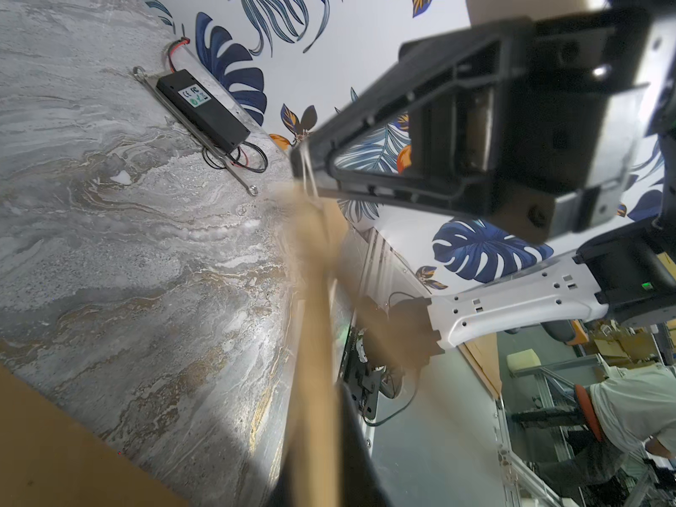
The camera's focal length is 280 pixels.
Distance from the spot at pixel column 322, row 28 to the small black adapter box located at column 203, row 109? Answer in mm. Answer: 261 mm.
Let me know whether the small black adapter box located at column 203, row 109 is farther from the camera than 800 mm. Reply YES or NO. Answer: NO.
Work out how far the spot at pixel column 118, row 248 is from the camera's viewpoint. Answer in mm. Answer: 305 mm.
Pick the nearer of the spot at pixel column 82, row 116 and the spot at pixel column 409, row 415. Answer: The spot at pixel column 82, row 116.
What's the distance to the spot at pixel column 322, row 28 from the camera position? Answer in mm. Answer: 504 mm.
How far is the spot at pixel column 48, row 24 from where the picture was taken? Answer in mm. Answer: 343 mm.
